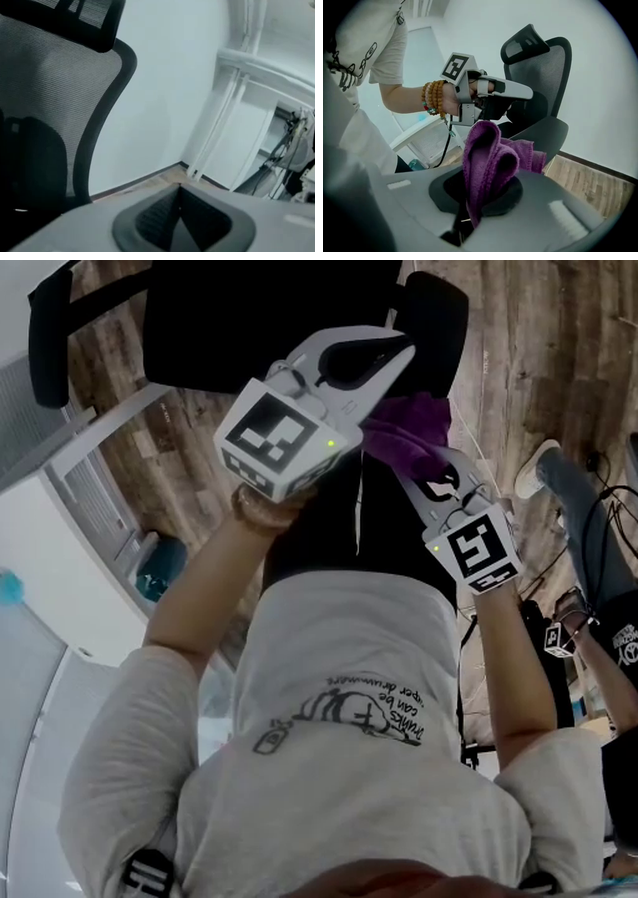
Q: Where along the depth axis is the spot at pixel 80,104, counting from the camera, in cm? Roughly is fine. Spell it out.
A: Twenty-nine centimetres.
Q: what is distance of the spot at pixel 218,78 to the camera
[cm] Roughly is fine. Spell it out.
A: Two hundred two centimetres.
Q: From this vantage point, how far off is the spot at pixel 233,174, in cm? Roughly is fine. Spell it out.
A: One hundred eighty-two centimetres.
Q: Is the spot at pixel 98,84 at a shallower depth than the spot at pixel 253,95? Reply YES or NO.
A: YES.
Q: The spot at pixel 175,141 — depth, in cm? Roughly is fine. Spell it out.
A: One hundred seventy-four centimetres.
